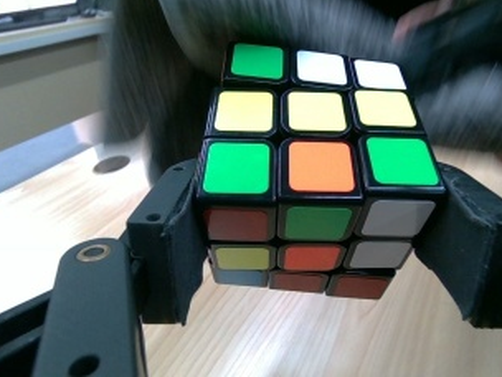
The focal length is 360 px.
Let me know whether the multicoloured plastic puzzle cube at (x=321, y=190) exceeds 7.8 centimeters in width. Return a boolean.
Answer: false
